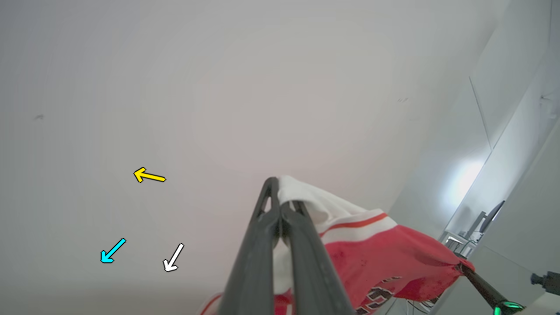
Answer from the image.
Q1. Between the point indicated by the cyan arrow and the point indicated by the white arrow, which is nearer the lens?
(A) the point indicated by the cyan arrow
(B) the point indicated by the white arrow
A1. A

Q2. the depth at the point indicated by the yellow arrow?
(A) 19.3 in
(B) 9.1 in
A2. B

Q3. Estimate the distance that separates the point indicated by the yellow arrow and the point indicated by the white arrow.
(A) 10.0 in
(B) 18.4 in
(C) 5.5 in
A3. C

